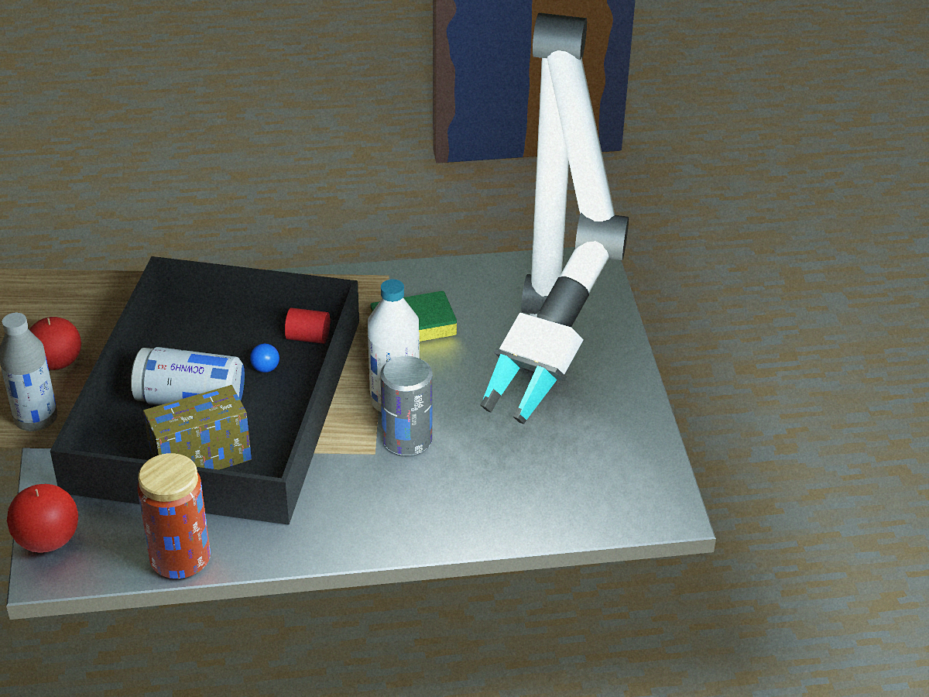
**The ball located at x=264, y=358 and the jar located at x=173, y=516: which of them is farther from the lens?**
ball

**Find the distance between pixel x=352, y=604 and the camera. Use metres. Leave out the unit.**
2.74

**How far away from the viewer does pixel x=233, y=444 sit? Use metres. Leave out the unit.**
2.07

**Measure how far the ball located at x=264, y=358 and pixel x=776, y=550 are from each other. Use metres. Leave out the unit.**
1.10

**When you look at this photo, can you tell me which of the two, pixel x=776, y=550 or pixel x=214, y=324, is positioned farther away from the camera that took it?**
pixel x=776, y=550

